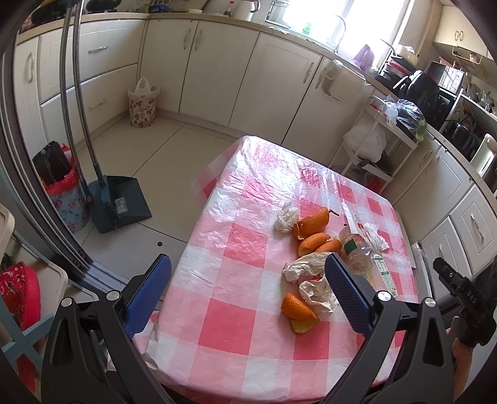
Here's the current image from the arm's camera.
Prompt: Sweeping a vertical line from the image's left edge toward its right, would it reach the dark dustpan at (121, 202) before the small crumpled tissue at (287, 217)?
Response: Yes

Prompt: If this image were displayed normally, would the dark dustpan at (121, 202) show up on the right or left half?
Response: Left

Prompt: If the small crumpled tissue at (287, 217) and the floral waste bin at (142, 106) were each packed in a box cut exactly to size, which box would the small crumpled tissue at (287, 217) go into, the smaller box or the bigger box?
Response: The smaller box

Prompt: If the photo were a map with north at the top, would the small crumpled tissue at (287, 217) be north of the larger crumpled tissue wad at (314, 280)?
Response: Yes

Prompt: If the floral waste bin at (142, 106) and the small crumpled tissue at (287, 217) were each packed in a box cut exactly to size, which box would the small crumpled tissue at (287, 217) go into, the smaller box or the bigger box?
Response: The smaller box

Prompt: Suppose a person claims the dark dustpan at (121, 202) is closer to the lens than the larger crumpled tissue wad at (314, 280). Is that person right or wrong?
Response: Wrong

